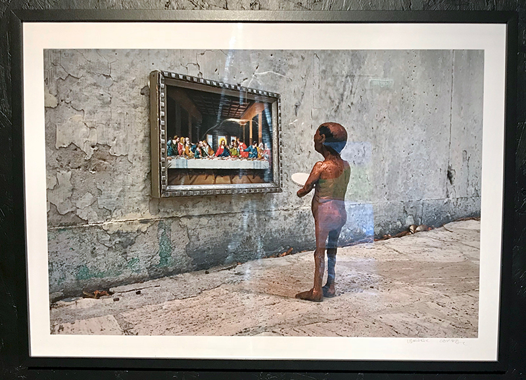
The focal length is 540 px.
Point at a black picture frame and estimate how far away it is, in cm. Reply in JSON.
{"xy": [267, 18], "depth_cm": 92.3}
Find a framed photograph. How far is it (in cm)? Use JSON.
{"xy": [264, 188], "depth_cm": 93.5}
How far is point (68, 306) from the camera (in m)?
0.938
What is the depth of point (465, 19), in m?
0.922
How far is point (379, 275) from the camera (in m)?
0.932
